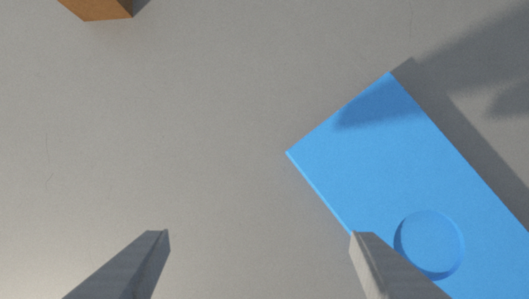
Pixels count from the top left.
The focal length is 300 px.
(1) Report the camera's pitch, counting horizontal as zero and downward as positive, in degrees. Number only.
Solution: 84
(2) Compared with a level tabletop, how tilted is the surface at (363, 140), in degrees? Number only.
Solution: 0
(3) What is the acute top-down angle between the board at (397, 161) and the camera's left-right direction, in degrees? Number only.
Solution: 52
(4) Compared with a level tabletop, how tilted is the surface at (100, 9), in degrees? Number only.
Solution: 90
